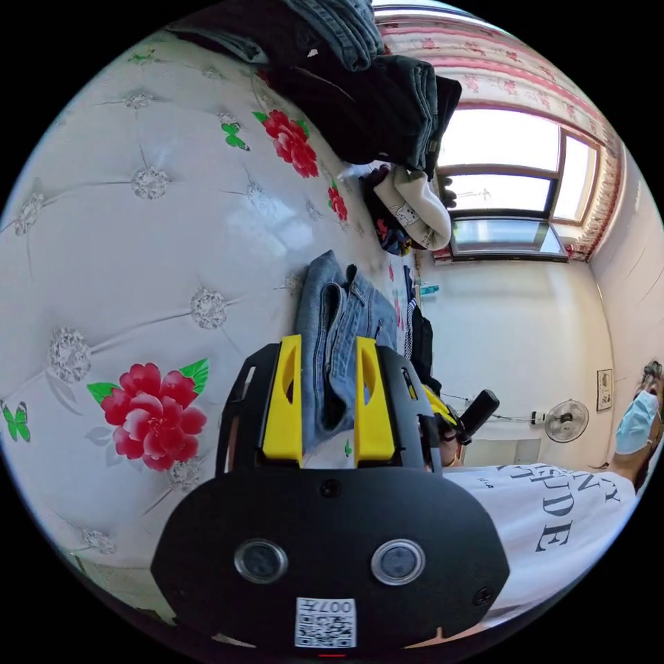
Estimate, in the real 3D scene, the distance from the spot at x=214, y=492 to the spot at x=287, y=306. Approx. 21.2cm
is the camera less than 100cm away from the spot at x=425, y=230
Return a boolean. True
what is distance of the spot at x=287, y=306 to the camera Approx. 23.4cm
